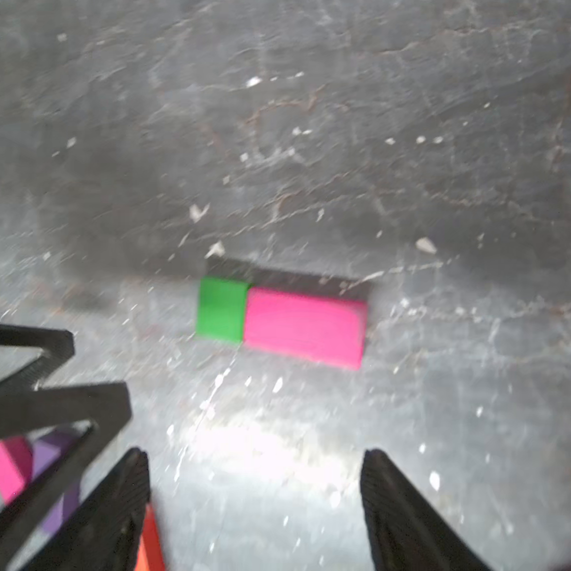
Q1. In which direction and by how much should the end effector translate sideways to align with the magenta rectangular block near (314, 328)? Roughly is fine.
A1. 24 mm right.

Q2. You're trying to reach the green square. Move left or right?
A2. Left.

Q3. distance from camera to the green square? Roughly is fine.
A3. 181 mm.

